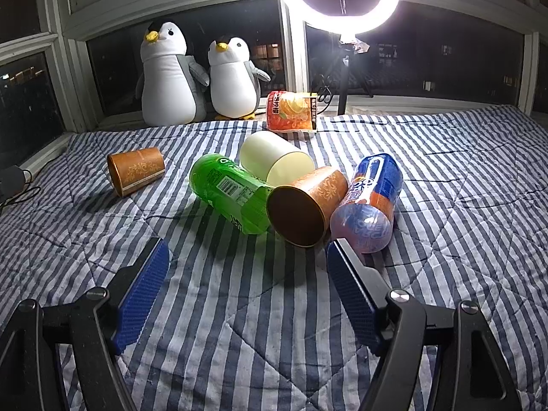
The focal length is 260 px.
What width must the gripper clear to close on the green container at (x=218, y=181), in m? Around 0.057 metres
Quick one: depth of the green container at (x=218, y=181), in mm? Around 312 millimetres
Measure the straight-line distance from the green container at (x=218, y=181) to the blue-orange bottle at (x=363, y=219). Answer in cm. Around 16.9 centimetres
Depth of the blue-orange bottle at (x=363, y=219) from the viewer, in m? Around 0.230 metres
